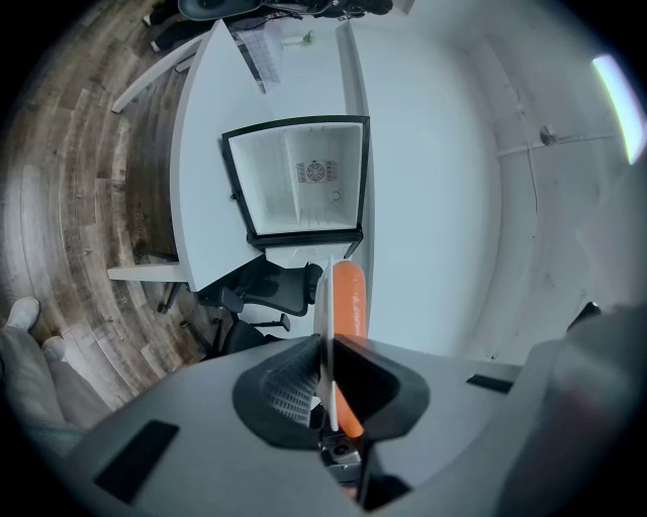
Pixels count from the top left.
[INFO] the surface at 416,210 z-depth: 1.161 m
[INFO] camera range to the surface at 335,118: 0.360 m
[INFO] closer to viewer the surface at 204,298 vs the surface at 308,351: the surface at 308,351
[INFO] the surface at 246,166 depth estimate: 0.491 m
